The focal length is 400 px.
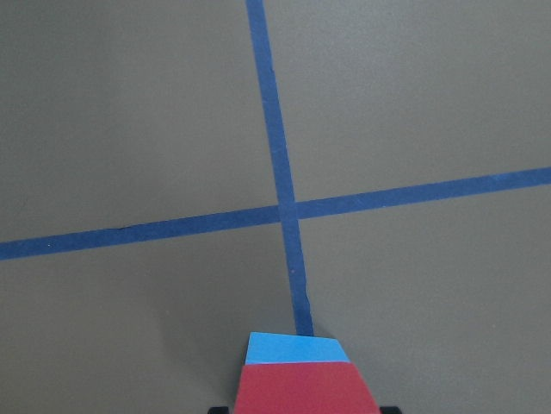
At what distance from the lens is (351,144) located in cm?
23.2

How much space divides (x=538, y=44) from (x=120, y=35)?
247 millimetres

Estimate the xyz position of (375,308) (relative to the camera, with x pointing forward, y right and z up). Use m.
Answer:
(0.230, 0.058, -0.057)

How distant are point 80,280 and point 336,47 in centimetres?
19.9

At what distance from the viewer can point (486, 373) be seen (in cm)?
23.0

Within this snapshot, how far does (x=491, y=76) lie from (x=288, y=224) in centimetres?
14.8

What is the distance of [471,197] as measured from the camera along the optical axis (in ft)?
0.763

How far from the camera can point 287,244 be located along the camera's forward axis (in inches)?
9.03

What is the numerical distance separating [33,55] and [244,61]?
12.1 cm

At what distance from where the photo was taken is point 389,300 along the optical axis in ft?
0.755

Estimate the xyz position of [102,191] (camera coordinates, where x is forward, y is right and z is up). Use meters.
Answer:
(0.227, -0.098, 0.010)

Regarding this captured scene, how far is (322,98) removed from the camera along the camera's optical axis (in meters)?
0.232

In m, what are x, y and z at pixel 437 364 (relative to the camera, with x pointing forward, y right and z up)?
(0.230, 0.093, -0.090)

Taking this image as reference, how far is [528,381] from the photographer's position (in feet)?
0.757

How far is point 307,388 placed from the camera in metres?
0.155

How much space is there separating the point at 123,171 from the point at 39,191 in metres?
0.049

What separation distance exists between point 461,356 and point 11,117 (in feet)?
0.959

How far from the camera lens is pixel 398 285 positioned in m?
0.230
